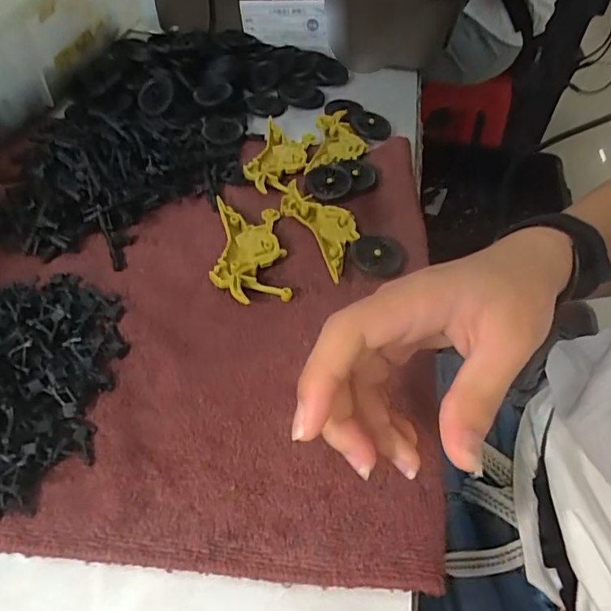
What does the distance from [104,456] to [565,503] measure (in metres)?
0.261

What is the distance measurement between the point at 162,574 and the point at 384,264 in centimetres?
22.7

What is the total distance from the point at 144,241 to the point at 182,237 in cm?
2.7

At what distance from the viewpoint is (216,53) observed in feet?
1.707

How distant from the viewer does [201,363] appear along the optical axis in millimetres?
295

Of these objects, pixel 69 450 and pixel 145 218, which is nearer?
pixel 69 450

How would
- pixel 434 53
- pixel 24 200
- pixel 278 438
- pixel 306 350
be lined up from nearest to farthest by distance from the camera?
1. pixel 278 438
2. pixel 306 350
3. pixel 24 200
4. pixel 434 53

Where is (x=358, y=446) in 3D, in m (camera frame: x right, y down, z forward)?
(0.022, 0.058, 0.205)

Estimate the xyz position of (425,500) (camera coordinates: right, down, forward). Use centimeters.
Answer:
(6.0, 9.8, 25.2)

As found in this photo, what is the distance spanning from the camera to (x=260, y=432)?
0.275 meters

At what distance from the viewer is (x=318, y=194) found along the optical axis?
0.389 m

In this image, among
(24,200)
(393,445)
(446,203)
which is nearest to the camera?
(393,445)

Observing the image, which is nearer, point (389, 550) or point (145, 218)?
point (389, 550)

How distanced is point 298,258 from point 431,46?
1.126 ft

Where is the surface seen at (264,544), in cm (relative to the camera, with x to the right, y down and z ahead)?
(-1.9, 11.2, 23.8)

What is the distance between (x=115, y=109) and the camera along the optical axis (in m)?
0.445

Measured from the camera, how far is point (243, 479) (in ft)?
0.845

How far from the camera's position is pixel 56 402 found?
10.92 inches

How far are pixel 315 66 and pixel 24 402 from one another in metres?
0.423

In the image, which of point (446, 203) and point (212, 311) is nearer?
point (212, 311)

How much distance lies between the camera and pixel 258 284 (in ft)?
1.084

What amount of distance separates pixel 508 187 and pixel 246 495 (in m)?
1.120

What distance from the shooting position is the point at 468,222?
110.5cm
